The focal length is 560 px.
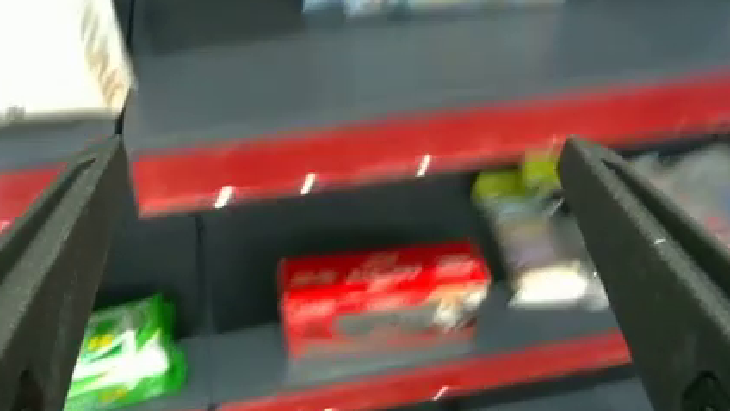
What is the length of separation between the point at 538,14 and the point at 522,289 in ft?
1.31

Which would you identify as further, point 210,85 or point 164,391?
point 164,391

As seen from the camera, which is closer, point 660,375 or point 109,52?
point 660,375

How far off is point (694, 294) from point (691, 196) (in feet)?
2.98

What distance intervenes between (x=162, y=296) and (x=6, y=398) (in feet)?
2.55

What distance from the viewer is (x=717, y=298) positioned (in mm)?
90

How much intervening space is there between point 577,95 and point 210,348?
1.801 ft

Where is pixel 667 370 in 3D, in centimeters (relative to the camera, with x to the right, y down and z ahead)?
(4.7, 2.6, 9.6)

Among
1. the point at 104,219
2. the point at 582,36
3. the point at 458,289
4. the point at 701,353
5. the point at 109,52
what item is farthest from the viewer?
the point at 458,289

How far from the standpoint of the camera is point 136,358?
660 millimetres

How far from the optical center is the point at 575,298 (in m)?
0.80

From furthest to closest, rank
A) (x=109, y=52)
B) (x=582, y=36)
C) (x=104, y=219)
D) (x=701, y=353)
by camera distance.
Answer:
(x=582, y=36) > (x=109, y=52) > (x=104, y=219) > (x=701, y=353)

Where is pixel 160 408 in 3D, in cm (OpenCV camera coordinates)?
(-25.3, 25.1, 68.9)

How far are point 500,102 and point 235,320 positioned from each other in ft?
1.66

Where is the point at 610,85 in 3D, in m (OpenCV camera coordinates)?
(0.184, -0.092, 0.445)

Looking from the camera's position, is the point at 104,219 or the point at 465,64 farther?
the point at 465,64

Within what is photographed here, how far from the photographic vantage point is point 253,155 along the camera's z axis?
1.297ft

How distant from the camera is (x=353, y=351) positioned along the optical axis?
740 mm

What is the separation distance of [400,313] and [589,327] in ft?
0.88

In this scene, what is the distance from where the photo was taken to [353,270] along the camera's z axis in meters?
0.69

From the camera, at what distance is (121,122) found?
0.42 m

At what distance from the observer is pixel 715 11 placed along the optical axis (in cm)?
53.1

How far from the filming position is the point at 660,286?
0.318 feet
